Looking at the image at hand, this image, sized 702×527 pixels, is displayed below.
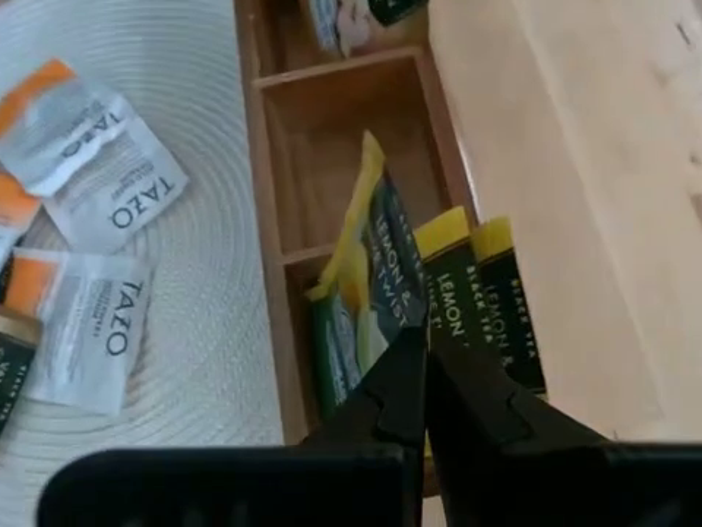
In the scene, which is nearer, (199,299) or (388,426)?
(388,426)

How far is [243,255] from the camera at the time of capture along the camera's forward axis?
228mm

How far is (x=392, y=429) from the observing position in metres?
0.061

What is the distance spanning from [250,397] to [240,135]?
0.131m

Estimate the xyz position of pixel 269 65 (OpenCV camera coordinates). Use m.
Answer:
(-0.035, -0.086, 0.209)

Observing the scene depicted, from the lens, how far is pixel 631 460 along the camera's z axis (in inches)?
1.31

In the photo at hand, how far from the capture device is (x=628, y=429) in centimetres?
18.1

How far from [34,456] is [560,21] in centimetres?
32.7

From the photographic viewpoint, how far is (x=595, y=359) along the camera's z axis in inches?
7.51

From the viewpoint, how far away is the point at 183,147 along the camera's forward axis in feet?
0.828

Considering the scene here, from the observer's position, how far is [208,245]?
0.232 m

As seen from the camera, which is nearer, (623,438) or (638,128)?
(623,438)

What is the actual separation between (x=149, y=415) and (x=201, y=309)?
49mm

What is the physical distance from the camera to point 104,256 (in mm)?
231

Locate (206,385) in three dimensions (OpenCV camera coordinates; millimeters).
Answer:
(-62, 53, 211)

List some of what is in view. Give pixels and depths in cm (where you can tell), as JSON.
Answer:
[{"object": "yellow-green packet", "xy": [442, 286]}, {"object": "tray", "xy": [348, 133], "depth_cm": 22.5}]

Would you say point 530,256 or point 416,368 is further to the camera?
point 530,256

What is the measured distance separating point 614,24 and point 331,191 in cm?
17.5
